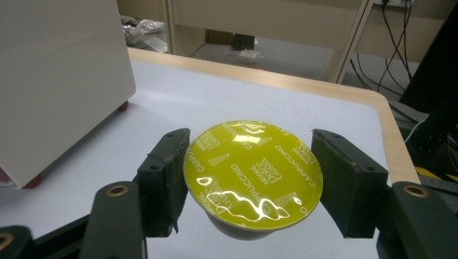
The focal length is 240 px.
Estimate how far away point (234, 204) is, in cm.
7.7
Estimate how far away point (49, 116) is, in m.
0.188
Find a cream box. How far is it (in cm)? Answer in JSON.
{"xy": [53, 81], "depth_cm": 18.5}
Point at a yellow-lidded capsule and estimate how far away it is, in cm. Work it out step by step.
Pixel: (252, 172)
Opposite edges: (184, 175), (321, 175)
Span in the image = 321 − 184 = 137 px
True span ≈ 5.0 cm
Distance = focal length × true span ÷ span in the image = 240 × 5.0 ÷ 137 = 8.8 cm
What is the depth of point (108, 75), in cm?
23.9
